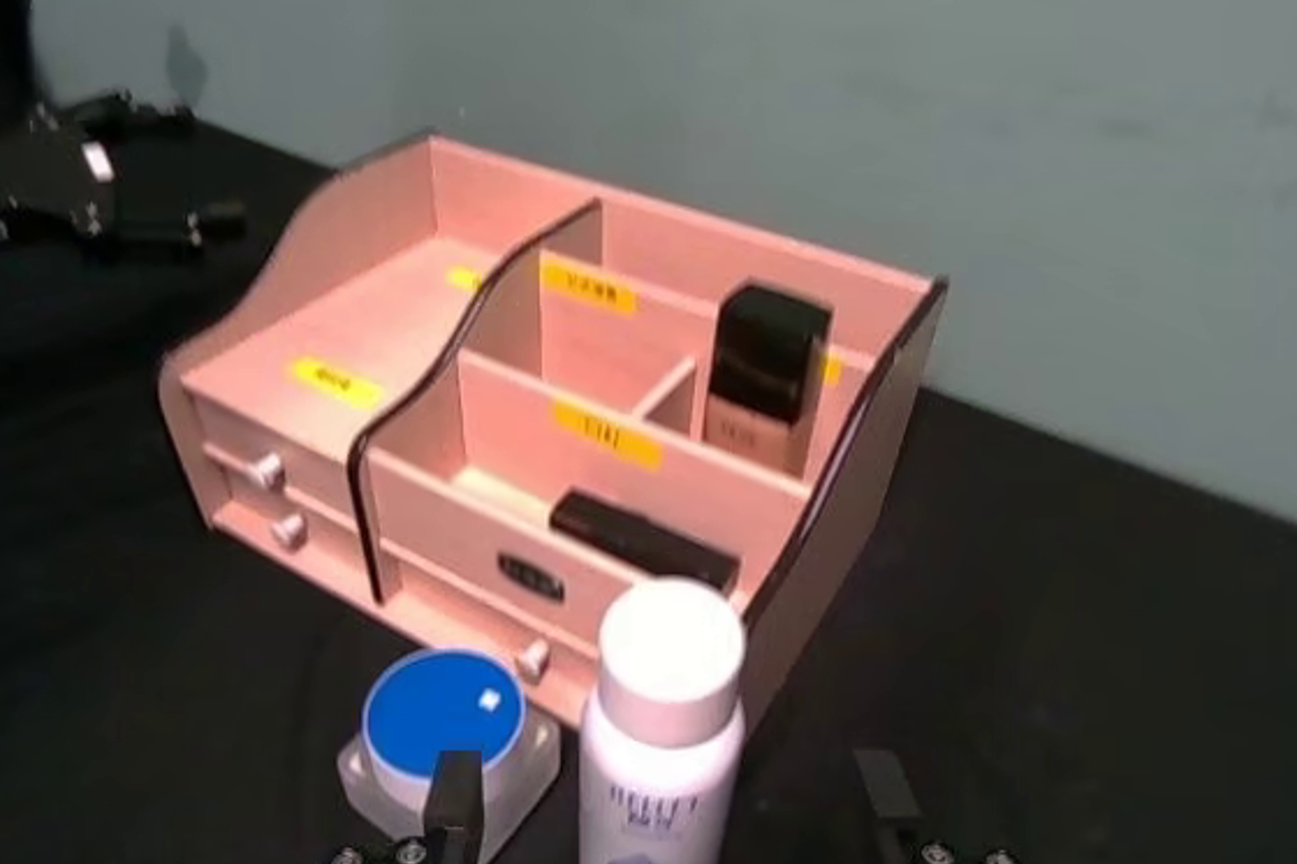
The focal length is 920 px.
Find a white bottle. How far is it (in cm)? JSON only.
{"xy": [663, 712], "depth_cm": 21.5}
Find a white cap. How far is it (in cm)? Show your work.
Pixel: (668, 635)
Opposite edges: (668, 747), (675, 578)
Apparent span = √((675 - 668)² + (747 - 578)²) = 169 px
Actual span ≈ 4.2 cm
Distance from the camera = focal length × actual span / apparent span = 920 × 4.2 / 169 = 22.9 cm
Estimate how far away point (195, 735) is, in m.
0.355
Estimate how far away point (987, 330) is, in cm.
53.4
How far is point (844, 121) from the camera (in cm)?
51.5
